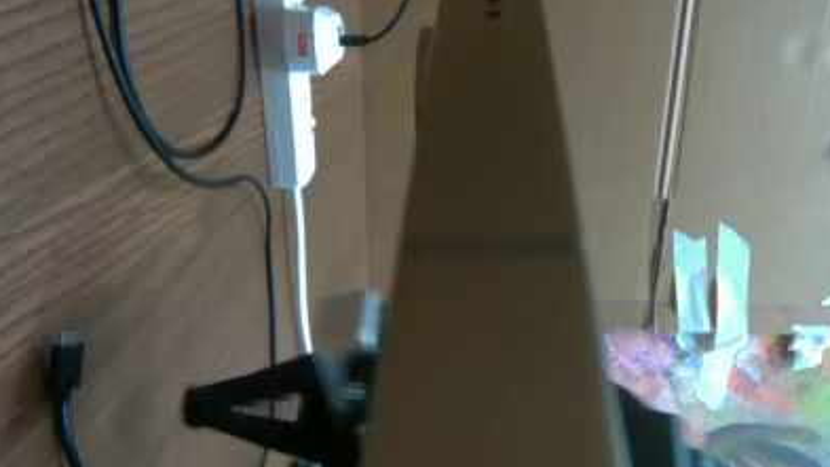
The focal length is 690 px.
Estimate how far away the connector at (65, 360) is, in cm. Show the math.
Real size: about 3.1 cm
Endpoints: (65, 330), (65, 400)
Size in pixels = 400 - 330 = 70 px
Depth = focal length * real size / size in pixels = 690 * 3.1 / 70 = 30.6 cm
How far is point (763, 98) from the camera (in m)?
0.98
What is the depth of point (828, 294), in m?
1.09
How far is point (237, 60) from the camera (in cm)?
49.5
